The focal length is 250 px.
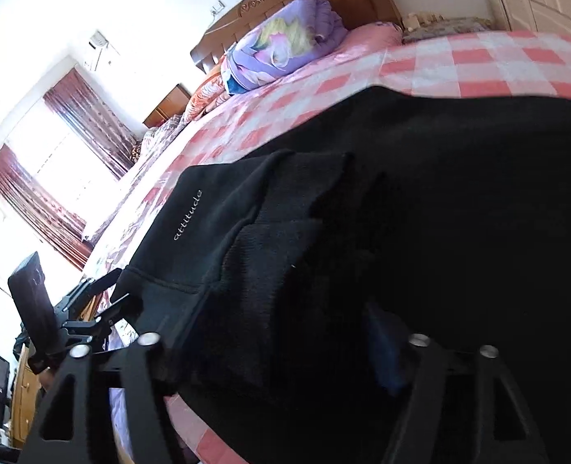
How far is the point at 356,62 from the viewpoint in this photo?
1.167ft

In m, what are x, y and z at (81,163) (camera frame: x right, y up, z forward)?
(-3.300, 1.092, 2.998)

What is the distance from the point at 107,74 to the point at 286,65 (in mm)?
3381

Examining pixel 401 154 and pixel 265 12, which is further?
pixel 265 12

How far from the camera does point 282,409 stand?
4.31 inches

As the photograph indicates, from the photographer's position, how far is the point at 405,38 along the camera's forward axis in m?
0.897

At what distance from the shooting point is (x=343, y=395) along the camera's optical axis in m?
0.098

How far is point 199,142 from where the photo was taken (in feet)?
2.002

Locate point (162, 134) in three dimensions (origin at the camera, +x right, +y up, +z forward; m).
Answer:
(-1.541, 1.223, 2.747)

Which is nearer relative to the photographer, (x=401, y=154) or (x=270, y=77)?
(x=401, y=154)

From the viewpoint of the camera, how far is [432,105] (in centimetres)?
15.2

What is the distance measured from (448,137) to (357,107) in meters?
0.091

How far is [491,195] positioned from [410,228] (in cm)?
5.1

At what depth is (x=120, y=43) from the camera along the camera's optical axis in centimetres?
196.2

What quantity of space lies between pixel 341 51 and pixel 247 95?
55.9cm

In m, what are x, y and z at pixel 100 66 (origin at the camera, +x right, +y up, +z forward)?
(-2.697, 2.396, 2.336)

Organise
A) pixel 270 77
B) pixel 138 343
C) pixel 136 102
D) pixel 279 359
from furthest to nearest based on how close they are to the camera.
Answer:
pixel 136 102 > pixel 270 77 > pixel 279 359 > pixel 138 343

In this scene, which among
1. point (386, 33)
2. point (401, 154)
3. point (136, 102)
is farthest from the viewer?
point (136, 102)

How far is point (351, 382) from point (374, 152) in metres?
0.147

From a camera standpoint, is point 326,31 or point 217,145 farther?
point 326,31

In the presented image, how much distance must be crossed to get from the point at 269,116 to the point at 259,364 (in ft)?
1.312

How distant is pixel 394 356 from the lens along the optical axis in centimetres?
6.8

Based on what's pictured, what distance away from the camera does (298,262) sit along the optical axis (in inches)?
4.44
